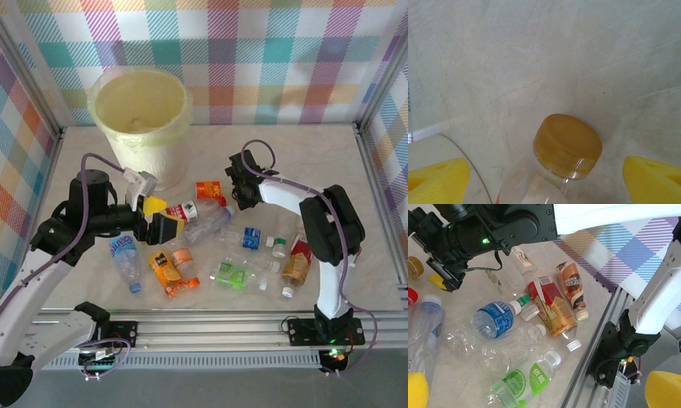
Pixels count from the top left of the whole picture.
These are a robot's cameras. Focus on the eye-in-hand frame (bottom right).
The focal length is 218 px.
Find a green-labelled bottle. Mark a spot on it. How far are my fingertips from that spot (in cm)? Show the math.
Where the fingertips would meet: at (536, 383), depth: about 9.3 cm
Green-labelled bottle: at (526, 380), depth: about 35.9 cm
Ahead = object depth - fingertip depth = 35.9 - 9.3 = 26.6 cm
Right of the fingertips: about -1.3 cm
Down from the fingertips: about 9.6 cm
Straight-line distance = sqrt(ahead^2 + right^2 + down^2) = sqrt(26.6^2 + (-1.3)^2 + 9.6^2) = 28.3 cm
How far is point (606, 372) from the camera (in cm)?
51.1
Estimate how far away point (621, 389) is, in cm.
52.1
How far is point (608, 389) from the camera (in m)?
0.503
